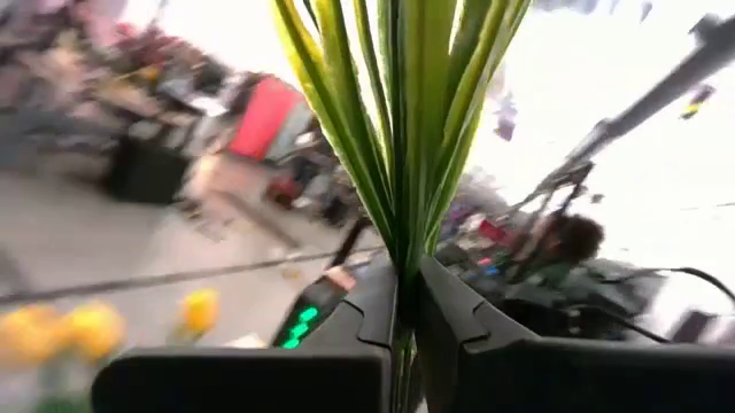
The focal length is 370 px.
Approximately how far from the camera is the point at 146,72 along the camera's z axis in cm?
348.0

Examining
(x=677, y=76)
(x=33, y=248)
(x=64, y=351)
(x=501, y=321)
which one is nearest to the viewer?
(x=501, y=321)

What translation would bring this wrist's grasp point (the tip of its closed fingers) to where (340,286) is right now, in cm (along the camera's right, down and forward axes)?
(-14.9, 34.3, 164.8)

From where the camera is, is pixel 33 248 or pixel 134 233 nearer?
pixel 33 248

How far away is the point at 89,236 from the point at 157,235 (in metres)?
0.552

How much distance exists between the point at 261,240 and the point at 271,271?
0.694 metres

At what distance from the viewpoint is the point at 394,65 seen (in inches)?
3.46

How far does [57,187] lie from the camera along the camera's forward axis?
293.7 cm

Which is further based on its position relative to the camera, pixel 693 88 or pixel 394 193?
pixel 693 88

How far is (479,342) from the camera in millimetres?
60

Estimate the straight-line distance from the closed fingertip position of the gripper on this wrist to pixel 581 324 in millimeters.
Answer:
398

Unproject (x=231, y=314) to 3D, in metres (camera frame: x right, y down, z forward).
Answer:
(-0.956, 0.728, 2.560)

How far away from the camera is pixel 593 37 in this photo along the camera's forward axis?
6.861ft

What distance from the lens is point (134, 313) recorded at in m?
2.116

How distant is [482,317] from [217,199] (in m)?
4.971

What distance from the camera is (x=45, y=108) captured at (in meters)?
3.037

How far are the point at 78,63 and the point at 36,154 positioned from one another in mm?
892

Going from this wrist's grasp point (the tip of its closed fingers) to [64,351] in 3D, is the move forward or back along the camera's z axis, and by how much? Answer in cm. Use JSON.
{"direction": "forward", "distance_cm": 18.0}

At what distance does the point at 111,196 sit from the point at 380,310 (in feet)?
12.879

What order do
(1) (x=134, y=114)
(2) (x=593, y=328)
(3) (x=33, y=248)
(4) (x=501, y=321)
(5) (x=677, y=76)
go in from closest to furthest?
(4) (x=501, y=321) < (2) (x=593, y=328) < (5) (x=677, y=76) < (3) (x=33, y=248) < (1) (x=134, y=114)

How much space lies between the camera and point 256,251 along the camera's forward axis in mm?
3819

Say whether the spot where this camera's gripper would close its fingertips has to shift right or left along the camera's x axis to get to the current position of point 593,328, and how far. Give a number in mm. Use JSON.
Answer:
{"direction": "right", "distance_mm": 244}

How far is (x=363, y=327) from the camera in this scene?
65 millimetres

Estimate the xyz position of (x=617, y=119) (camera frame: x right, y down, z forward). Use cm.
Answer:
(142.4, -51.7, 212.3)

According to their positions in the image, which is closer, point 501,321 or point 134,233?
point 501,321

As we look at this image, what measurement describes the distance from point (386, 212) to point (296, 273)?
12.658 ft

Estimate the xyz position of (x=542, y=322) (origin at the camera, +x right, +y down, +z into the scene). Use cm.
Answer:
(18.8, 12.4, 40.4)
